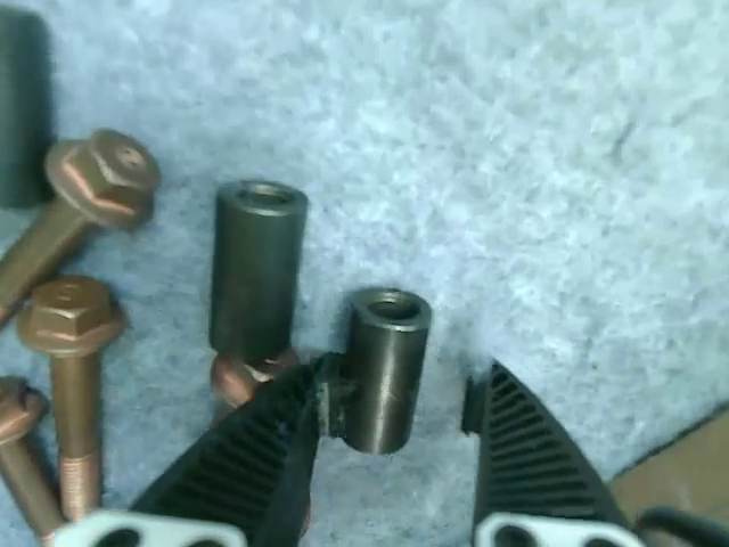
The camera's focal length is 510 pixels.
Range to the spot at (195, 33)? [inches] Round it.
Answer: About 4 inches.
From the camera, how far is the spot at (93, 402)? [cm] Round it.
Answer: About 12 centimetres.
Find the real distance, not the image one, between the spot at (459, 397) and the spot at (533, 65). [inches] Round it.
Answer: About 3 inches.
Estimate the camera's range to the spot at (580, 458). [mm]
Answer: About 90 millimetres.
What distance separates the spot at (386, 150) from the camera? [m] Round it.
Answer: About 0.10 metres.
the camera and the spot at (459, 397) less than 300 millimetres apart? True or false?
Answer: True.
